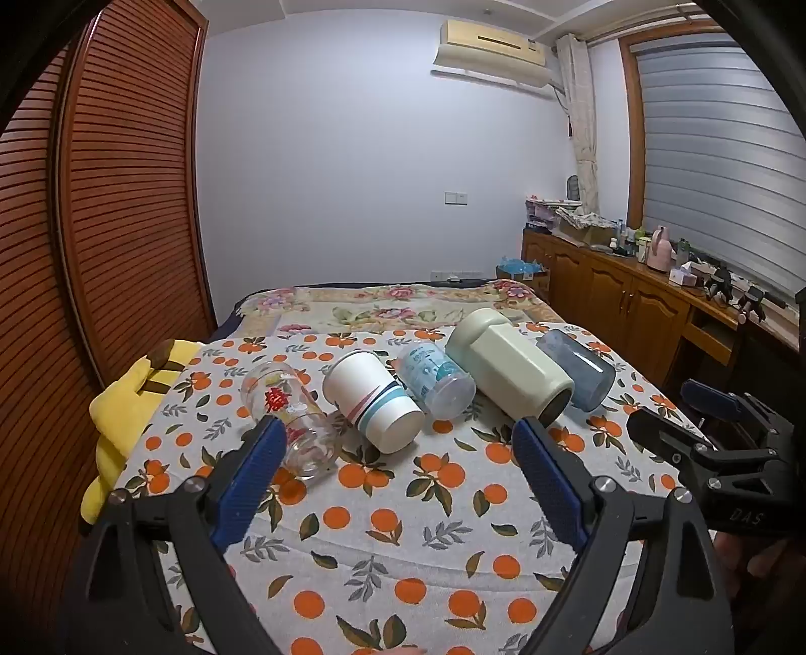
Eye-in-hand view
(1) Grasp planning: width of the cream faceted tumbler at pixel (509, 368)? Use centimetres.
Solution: 7.4 cm
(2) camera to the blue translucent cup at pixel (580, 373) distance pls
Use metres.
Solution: 0.307 m
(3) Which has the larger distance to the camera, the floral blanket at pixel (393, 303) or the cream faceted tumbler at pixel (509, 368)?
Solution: The floral blanket
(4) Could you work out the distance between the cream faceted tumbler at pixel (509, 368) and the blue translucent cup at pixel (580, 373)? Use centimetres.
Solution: 9.9 cm
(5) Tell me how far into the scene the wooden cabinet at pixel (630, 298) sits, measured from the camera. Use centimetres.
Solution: 126.7 cm
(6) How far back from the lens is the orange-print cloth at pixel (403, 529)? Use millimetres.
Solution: 200 mm
